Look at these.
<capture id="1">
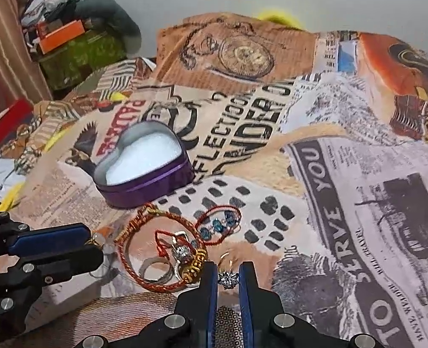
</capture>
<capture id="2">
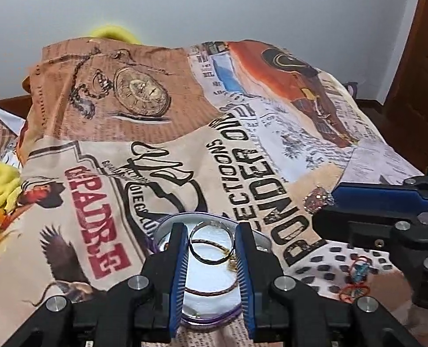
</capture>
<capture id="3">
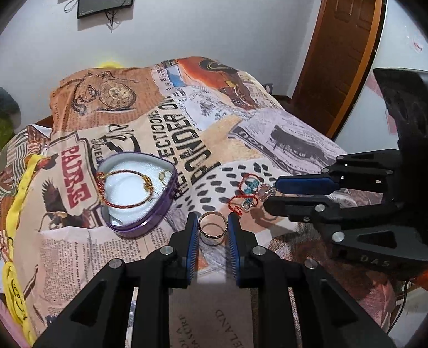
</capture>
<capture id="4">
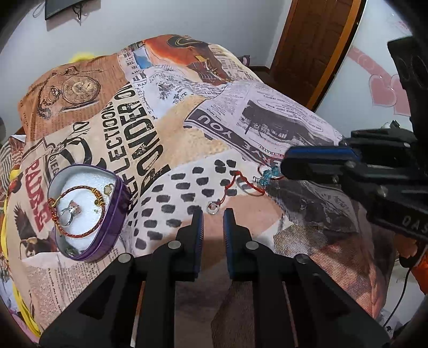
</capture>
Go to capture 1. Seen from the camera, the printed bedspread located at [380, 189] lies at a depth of 19.8 cm.
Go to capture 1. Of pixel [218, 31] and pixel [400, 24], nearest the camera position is pixel [218, 31].
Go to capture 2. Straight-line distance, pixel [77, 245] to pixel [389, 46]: 234.4 cm.
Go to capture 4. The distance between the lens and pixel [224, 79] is 38.5 cm.
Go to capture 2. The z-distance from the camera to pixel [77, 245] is 22.7 cm.
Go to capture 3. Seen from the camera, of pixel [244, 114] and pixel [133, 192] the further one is pixel [244, 114].
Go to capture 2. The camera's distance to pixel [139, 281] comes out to 8.1 cm.
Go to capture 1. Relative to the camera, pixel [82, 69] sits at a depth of 116.5 cm.
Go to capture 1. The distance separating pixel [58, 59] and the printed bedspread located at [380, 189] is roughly 176.3 cm.
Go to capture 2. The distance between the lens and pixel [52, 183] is 27.2 cm.
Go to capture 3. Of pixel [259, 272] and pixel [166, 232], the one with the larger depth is pixel [166, 232].
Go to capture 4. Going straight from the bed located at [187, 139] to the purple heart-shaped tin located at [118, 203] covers 9.3 cm.
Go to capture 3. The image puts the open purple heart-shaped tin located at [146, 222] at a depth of 16.3 cm.
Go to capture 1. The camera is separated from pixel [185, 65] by 55.2 cm.
